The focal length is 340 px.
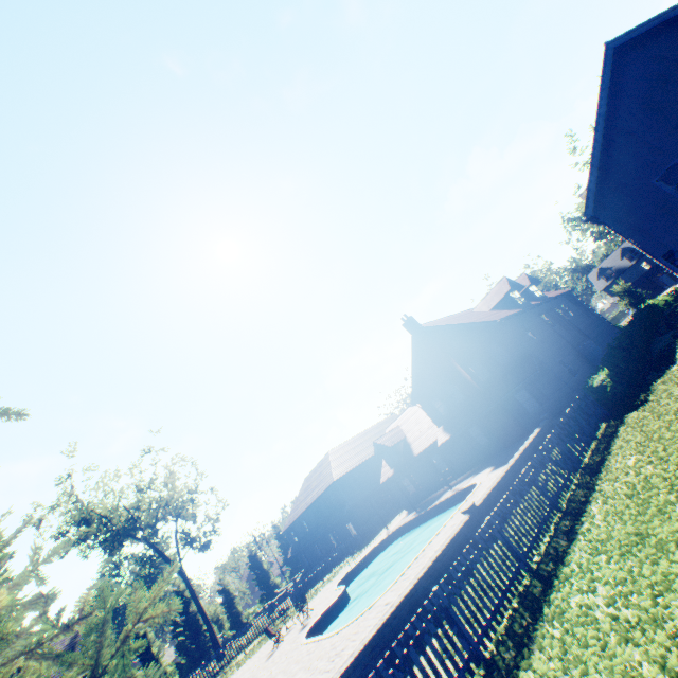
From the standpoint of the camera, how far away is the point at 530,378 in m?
21.6

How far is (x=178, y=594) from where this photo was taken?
48.1 meters

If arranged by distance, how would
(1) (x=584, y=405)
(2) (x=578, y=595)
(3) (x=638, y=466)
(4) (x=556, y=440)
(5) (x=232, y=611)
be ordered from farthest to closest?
(5) (x=232, y=611)
(1) (x=584, y=405)
(4) (x=556, y=440)
(3) (x=638, y=466)
(2) (x=578, y=595)

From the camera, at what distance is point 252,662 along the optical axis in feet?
66.2

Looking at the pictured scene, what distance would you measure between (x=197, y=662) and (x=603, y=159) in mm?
65007

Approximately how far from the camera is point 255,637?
26281mm

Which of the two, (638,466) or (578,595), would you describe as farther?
(638,466)

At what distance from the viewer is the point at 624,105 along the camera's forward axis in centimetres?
1463

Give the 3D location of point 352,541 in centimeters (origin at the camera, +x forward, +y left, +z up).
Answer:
(3425, -134, -2050)

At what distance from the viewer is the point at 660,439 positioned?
877 centimetres

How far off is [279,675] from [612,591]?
48.2ft

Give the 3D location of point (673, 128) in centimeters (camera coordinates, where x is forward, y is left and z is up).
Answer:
(1377, -1358, 854)

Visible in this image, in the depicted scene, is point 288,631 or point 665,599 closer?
point 665,599

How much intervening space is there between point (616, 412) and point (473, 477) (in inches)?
475

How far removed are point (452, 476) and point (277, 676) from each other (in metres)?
18.7

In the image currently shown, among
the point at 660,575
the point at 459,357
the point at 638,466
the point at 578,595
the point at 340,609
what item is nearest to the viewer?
the point at 660,575

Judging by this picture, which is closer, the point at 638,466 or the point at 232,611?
the point at 638,466

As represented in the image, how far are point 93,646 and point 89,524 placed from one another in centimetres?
4251

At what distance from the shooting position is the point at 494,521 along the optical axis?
8078 mm

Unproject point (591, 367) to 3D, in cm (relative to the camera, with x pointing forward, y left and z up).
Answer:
(2550, -1901, -211)

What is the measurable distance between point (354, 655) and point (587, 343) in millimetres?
27150

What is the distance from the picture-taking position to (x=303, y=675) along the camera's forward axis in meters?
11.9

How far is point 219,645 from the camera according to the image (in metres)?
32.4
